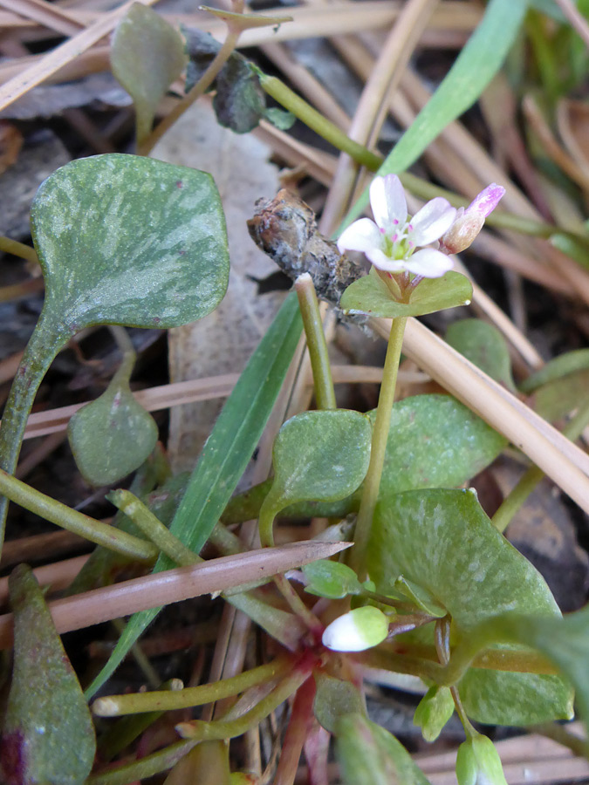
Q: how far away is the green narrow leaf at <222, 454> from the camera in this shot
A: The green narrow leaf at <222, 454> sits about 4.1 cm away.
Q: How wide should I open the fingers to get around the green narrow leaf at <222, 454>?
A: It's about 0.2 cm across.
Q: What's the span of the kidney-shaped leaf at <468, 590> along its longest direction?
A: 1.2 cm, roughly.
